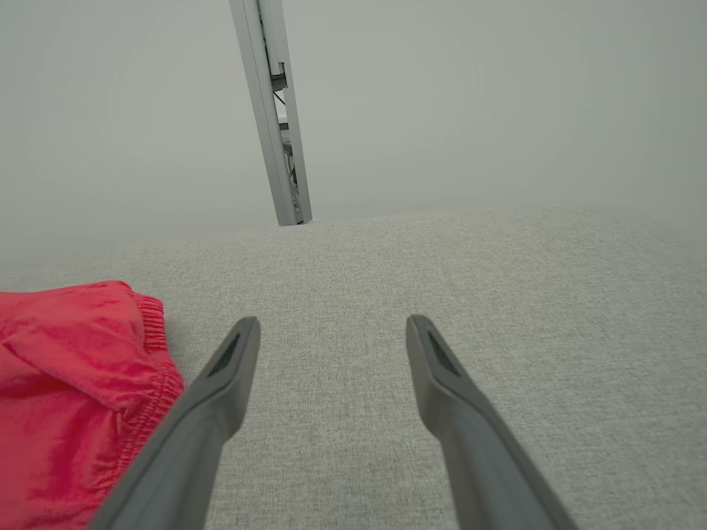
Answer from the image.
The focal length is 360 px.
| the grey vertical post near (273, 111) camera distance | 0.615 meters |
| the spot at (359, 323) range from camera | 0.233 meters |
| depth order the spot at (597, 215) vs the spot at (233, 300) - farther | the spot at (597, 215) |
